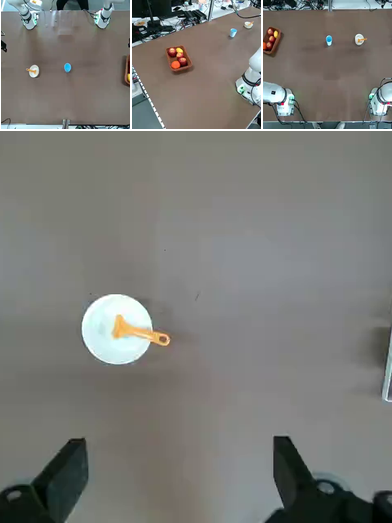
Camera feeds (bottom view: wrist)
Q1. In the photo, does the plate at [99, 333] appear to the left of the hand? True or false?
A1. True

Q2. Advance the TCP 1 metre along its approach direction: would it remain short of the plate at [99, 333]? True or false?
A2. False

